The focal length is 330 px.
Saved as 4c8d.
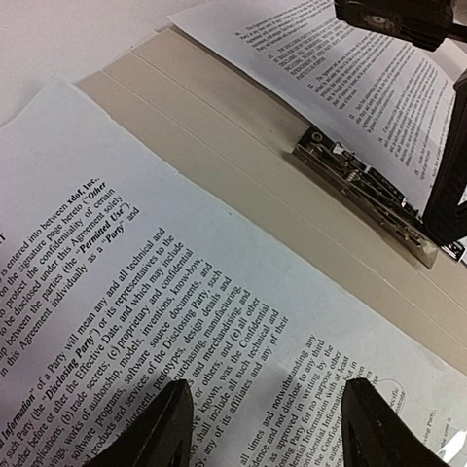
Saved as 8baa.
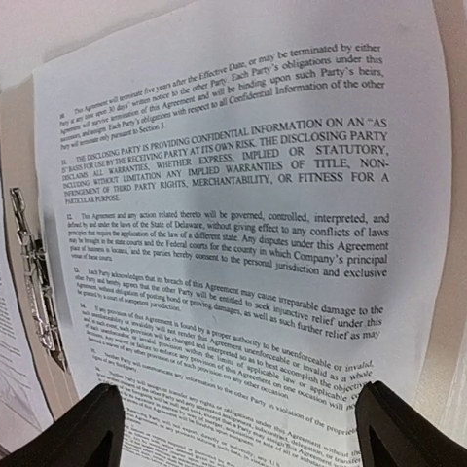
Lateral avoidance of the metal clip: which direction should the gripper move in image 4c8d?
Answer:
Left.
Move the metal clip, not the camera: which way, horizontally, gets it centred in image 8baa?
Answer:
Right.
